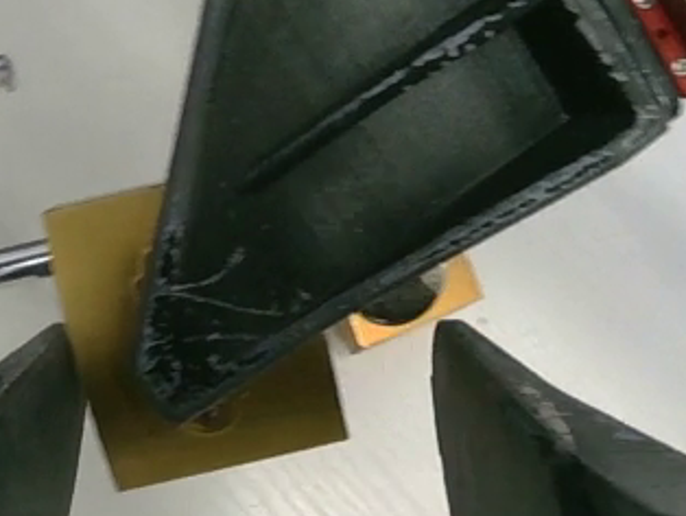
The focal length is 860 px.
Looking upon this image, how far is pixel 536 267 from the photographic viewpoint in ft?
0.959

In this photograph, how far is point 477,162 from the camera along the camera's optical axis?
0.118 m

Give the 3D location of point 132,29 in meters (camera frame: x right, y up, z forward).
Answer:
(-0.071, 0.077, 0.280)

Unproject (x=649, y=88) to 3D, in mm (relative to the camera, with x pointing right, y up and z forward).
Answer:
(38, 21, 107)

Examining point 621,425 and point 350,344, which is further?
point 350,344

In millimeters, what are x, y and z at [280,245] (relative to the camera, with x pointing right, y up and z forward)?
(-9, 2, 119)

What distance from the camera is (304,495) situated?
248mm

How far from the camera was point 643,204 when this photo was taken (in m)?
0.312

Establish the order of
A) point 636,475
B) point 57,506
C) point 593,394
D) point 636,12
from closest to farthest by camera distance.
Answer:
point 636,475, point 636,12, point 57,506, point 593,394

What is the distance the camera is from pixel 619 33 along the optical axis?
0.106m

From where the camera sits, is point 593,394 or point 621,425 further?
point 593,394

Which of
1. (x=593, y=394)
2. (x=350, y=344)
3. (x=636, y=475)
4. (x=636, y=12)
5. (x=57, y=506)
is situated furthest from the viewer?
(x=593, y=394)

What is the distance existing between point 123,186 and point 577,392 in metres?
0.159

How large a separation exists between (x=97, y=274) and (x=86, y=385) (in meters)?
0.017

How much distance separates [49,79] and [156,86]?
3.4 centimetres

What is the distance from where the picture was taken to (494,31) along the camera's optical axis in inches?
4.26

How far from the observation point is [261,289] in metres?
0.120

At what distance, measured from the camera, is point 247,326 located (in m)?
0.121

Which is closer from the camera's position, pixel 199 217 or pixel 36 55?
pixel 199 217

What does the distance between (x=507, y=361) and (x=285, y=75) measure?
5.1cm

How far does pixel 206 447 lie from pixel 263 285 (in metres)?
0.031

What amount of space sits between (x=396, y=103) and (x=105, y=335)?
0.055m

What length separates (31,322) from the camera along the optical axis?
0.242 m
